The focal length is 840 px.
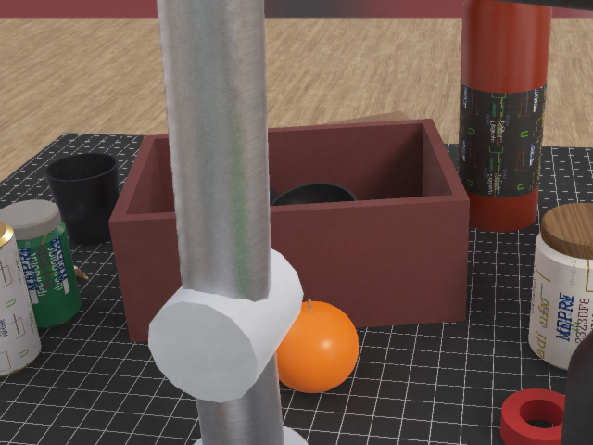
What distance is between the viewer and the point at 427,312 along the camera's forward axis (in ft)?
2.432

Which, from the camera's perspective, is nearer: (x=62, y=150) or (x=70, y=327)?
(x=70, y=327)

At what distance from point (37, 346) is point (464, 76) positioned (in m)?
0.485

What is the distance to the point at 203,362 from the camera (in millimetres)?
477

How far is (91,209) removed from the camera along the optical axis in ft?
2.944

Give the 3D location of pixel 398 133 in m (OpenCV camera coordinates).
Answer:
(0.106, -0.092, 0.865)

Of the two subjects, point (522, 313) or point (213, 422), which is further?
point (522, 313)

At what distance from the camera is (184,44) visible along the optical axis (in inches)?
15.86

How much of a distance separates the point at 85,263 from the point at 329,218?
1.035 ft

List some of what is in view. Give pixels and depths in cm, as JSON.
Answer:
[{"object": "cup", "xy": [85, 196], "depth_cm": 88.7}, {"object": "jar", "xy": [44, 260], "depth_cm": 74.6}]

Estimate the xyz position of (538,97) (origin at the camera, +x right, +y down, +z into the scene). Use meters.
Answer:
(0.244, -0.126, 0.835)

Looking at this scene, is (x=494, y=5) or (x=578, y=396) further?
(x=494, y=5)

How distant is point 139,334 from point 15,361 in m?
0.105

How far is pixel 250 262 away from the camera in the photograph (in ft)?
1.518

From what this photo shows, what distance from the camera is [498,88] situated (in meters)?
0.821

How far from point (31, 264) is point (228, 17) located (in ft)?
1.384

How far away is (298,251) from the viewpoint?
712mm

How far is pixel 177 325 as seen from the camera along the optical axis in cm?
47.1
